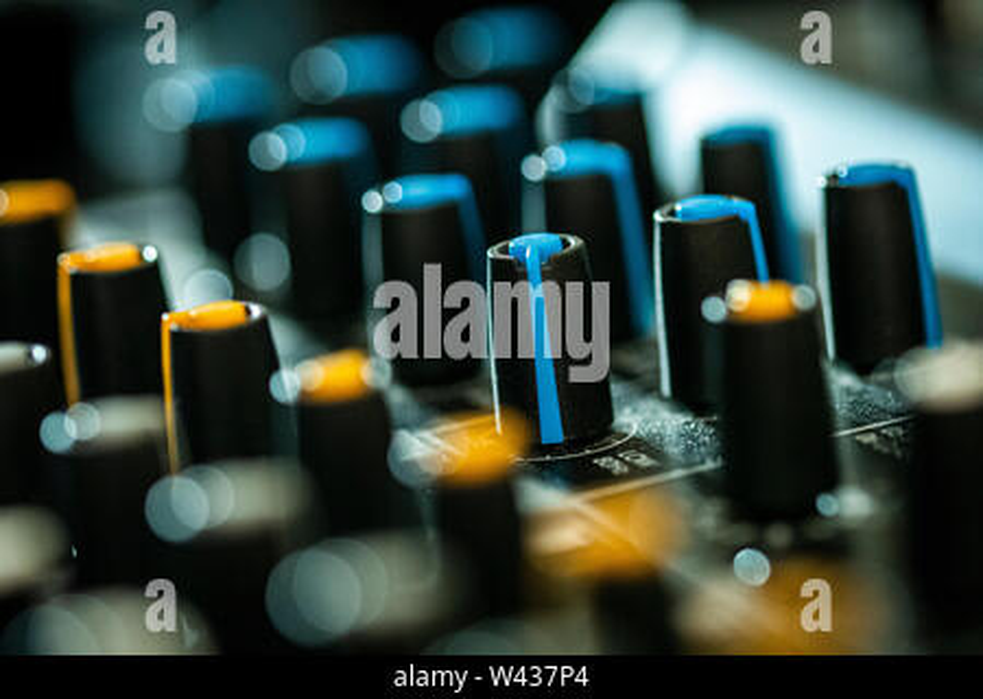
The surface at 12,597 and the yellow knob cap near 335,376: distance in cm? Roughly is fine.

3cm

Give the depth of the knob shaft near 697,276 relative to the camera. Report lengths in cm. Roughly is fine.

17cm

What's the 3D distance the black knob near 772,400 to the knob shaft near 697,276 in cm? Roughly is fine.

2cm

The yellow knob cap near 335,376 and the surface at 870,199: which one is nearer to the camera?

the yellow knob cap near 335,376

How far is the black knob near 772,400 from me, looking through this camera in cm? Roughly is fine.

15cm

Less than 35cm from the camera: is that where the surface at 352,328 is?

yes

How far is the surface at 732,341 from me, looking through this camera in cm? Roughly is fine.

15cm

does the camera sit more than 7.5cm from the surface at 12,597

yes

